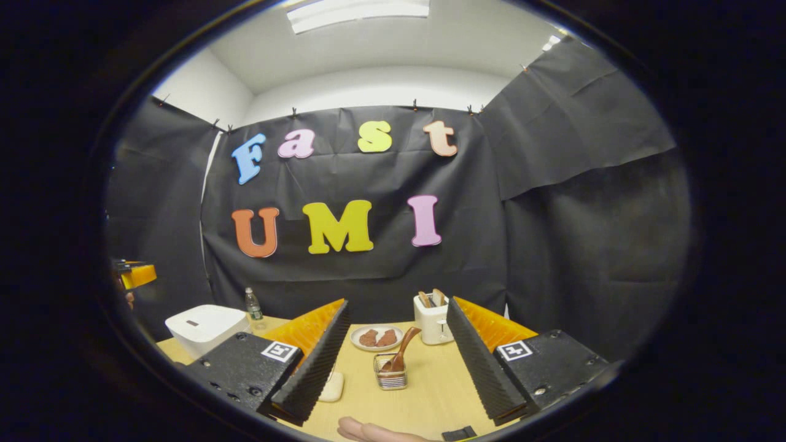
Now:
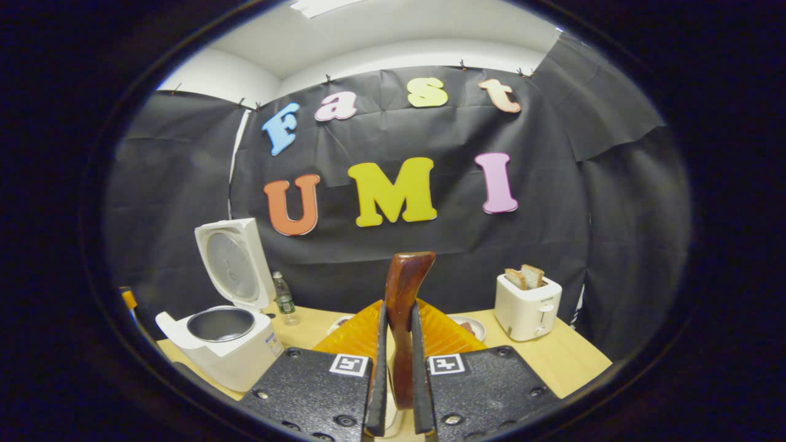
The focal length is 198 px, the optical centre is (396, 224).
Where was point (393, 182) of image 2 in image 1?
[338, 219]
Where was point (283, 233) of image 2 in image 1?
[248, 255]
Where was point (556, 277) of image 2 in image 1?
[475, 297]
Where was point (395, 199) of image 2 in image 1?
[340, 233]
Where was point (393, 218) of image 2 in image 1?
[338, 248]
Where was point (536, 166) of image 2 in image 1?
[462, 205]
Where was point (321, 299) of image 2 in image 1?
[280, 311]
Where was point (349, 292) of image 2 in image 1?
[303, 305]
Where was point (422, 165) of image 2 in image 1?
[362, 206]
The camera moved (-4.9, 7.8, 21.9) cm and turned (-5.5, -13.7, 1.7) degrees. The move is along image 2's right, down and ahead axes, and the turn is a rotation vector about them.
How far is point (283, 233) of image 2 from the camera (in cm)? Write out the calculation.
In image 1: (248, 255)
Lens distortion: too large to triangulate
Estimated depth ≈ 79.2 cm
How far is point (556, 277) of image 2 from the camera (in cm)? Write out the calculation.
In image 1: (475, 297)
Lens distortion: too large to triangulate
Estimated depth ≈ 67.8 cm
